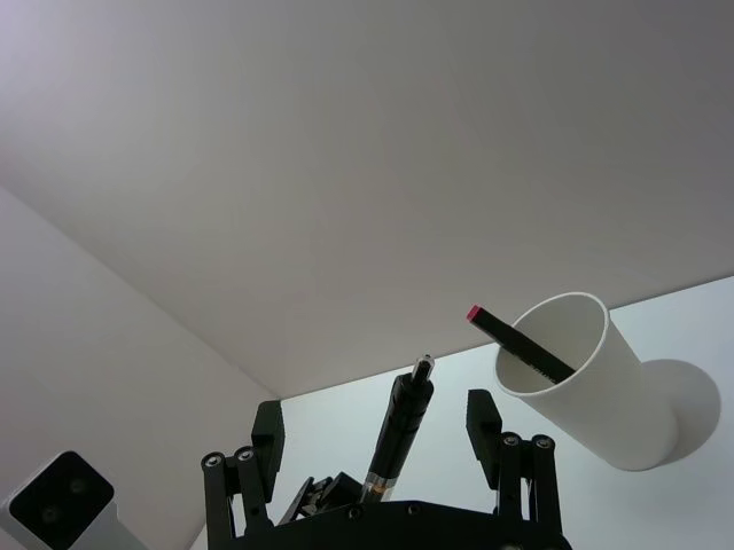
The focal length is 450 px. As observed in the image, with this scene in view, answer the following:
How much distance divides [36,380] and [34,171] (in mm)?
323

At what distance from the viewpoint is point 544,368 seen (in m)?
0.331

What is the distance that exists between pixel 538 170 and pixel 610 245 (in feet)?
0.328

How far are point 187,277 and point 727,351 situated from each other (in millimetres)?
707

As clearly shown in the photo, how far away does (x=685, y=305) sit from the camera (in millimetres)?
388

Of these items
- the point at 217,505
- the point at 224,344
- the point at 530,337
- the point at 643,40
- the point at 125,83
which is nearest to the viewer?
the point at 217,505

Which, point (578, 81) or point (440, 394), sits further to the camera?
point (440, 394)

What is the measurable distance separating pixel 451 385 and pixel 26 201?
2.542 feet

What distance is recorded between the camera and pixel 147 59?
0.447m

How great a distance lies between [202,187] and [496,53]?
383 millimetres

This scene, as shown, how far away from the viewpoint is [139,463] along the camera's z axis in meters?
0.737

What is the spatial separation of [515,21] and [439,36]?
2.10 inches

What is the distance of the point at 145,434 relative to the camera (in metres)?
0.753

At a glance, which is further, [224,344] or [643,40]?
[224,344]

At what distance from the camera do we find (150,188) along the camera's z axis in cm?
60.3

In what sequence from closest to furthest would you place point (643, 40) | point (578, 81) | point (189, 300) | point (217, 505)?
1. point (217, 505)
2. point (643, 40)
3. point (578, 81)
4. point (189, 300)

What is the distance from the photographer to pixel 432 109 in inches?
14.62

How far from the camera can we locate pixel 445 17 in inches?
12.47

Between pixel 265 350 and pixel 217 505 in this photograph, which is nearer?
pixel 217 505

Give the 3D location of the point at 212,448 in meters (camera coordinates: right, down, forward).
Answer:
(-0.274, 0.314, 0.812)

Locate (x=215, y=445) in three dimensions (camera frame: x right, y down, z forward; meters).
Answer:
(-0.271, 0.309, 0.817)

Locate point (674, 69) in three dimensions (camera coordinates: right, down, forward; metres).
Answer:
(0.199, -0.133, 0.287)

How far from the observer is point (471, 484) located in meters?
0.439
